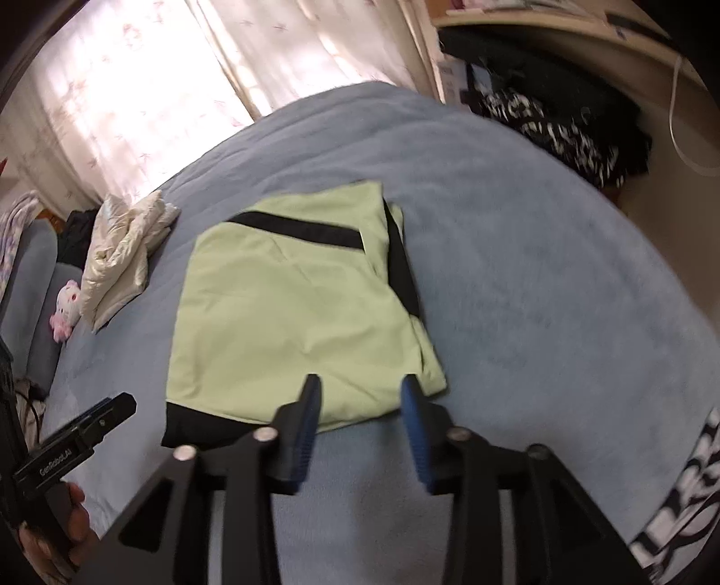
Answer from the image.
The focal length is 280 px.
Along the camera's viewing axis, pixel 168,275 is four hundred thirty-five millimetres out.
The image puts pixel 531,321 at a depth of one hundred eighty-nine millimetres.
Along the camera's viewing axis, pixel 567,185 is two hundred sixty millimetres out.
